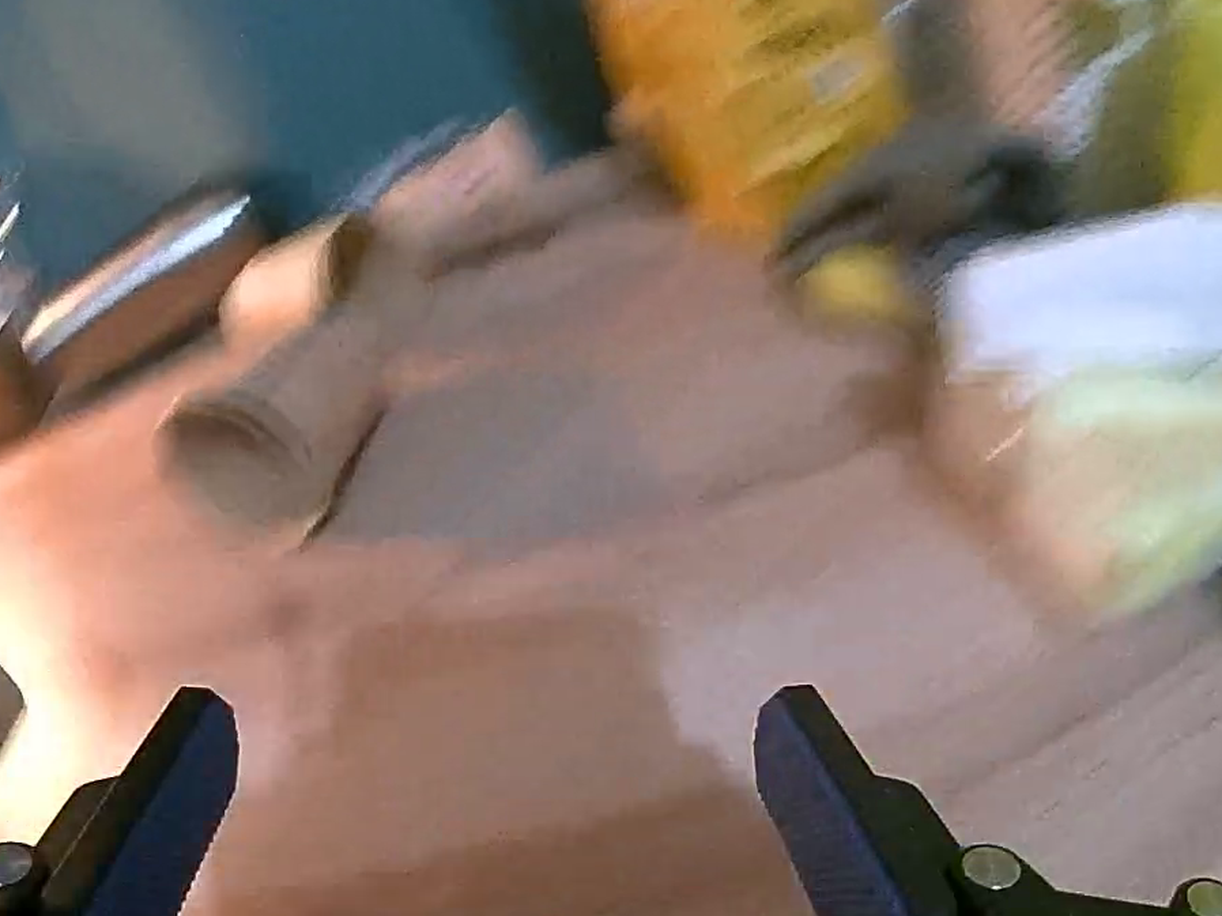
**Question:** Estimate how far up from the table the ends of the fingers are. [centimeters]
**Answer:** 8.8

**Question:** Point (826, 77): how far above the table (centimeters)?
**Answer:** 7.7

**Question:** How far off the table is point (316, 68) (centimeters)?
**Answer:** 11.4

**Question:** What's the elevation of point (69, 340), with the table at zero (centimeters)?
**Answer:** 4.5

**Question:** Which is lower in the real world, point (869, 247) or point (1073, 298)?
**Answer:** point (869, 247)

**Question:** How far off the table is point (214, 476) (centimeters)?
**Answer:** 2.5

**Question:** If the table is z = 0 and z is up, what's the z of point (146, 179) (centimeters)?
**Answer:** 9.1

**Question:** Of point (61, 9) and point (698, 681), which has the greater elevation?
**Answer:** point (61, 9)

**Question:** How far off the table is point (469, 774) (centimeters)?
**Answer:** 0.0

